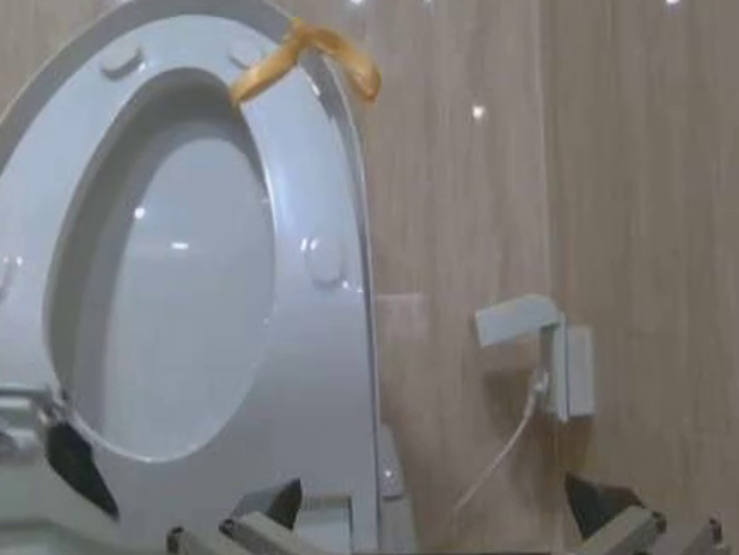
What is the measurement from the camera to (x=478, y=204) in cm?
82.0

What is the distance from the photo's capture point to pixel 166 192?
1.984 feet

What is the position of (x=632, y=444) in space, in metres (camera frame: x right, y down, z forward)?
(0.293, 0.140, 0.584)

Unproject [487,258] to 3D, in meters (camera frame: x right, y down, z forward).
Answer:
(0.173, -0.021, 0.804)

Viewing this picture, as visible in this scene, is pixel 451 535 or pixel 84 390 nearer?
pixel 84 390

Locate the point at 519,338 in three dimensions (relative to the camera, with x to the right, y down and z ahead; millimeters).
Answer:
(216, 66, 777)

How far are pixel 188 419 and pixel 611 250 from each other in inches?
19.15

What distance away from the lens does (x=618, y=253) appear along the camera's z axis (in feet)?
2.03

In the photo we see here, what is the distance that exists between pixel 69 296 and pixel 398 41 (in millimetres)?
559

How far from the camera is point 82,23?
35.36 inches

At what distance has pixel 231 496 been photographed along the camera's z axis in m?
0.47

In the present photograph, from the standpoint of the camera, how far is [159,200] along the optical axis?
0.60 meters

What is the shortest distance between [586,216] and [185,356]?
505 millimetres

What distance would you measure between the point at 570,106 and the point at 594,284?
199 mm

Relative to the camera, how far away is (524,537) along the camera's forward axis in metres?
0.73

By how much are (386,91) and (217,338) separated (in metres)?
0.44

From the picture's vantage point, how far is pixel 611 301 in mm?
633

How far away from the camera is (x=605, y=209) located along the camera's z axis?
0.65m

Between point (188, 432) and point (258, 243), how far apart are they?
15.9 centimetres

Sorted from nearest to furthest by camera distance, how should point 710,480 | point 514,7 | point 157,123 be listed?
point 710,480
point 157,123
point 514,7

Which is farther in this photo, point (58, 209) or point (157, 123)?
point (157, 123)

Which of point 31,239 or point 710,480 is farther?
point 31,239

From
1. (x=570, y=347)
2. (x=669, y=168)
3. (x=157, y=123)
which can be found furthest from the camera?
(x=570, y=347)
